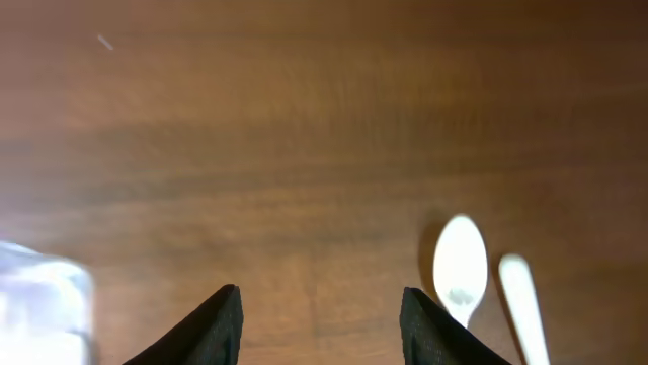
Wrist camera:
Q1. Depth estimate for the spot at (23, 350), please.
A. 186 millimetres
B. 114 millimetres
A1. A

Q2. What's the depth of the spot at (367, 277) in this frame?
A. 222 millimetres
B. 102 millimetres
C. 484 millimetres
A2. A

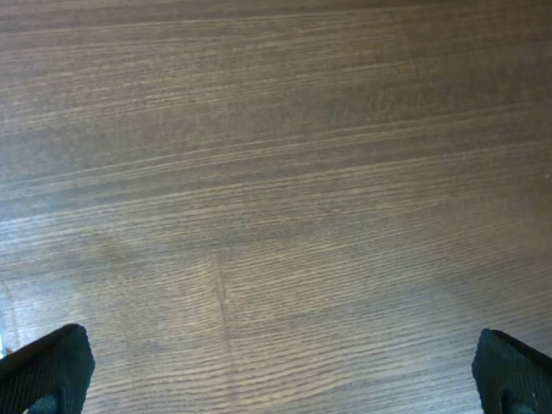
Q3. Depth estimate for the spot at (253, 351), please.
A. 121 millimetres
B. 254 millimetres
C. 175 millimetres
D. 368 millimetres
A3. B

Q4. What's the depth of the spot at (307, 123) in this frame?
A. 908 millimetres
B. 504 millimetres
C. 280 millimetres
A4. C

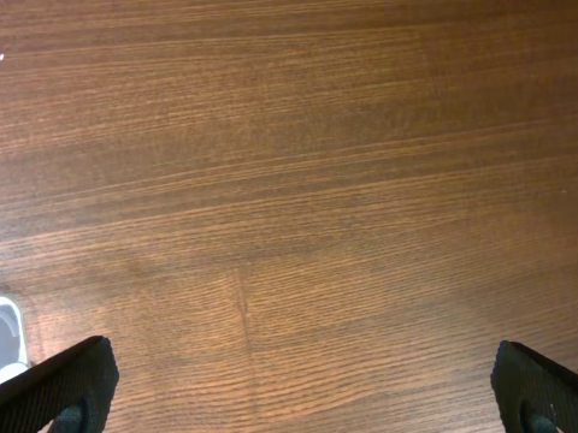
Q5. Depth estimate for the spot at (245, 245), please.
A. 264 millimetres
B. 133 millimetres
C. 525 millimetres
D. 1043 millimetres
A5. A

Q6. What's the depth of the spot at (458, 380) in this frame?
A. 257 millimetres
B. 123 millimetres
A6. A

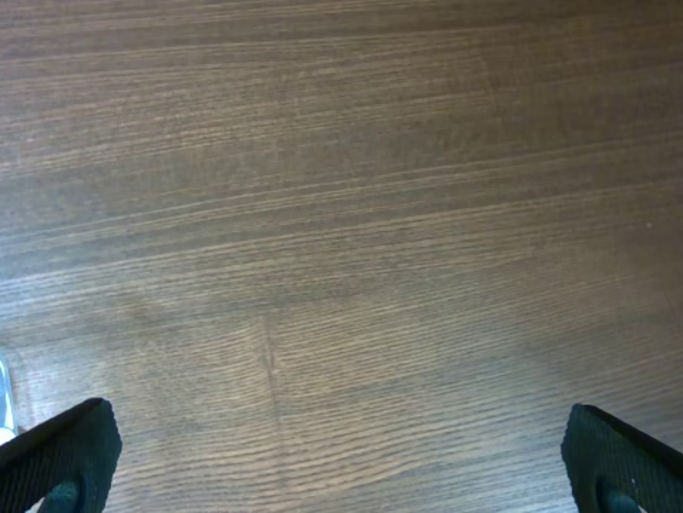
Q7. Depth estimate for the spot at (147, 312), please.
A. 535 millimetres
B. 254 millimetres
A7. B

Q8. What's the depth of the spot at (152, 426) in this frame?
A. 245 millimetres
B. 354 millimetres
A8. A

